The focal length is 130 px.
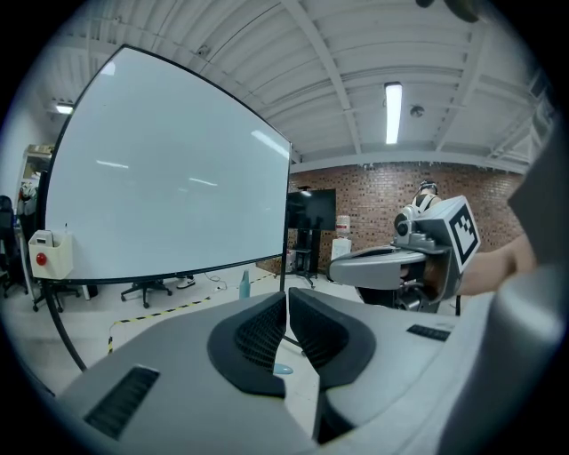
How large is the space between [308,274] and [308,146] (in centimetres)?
283.8

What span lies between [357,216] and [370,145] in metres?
1.598

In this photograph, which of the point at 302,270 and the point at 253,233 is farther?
the point at 302,270

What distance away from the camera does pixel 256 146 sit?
2.328ft

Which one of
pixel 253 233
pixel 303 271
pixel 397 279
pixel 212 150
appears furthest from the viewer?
pixel 303 271

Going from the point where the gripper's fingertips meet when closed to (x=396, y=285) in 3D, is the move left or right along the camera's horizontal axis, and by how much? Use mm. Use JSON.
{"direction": "right", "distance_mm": 98}

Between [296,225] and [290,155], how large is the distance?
5.268 feet

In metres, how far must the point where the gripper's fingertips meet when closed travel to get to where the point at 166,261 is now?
0.525

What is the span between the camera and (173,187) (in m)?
0.396

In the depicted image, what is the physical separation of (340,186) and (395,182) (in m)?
1.120

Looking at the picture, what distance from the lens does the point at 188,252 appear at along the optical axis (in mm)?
457

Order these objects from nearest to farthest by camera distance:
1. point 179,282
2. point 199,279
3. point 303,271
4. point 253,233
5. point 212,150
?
point 212,150, point 253,233, point 179,282, point 199,279, point 303,271

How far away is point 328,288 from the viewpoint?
2.172 meters

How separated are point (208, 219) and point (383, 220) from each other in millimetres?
2828

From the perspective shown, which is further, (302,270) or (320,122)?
(302,270)

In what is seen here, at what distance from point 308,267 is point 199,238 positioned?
2434 millimetres

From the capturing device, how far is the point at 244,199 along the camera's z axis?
673mm

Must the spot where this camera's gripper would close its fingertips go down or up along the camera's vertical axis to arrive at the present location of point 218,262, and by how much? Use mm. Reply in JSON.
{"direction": "down", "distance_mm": 119}

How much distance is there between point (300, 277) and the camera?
2623mm

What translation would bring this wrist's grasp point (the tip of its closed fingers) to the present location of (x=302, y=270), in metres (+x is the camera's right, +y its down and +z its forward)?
(0.355, 0.932, 2.683)

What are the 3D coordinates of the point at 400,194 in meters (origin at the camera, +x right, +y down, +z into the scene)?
(2.200, -0.592, 2.089)

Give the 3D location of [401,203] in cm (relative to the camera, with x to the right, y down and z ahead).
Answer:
(219.6, -40.0, 208.1)

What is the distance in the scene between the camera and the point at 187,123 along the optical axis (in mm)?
388

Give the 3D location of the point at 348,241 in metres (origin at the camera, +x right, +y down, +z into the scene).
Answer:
(1.170, 0.304, 2.350)

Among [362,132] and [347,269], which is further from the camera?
[362,132]

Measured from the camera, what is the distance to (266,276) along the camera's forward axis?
2.539 metres

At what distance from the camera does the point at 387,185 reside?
223.3 centimetres
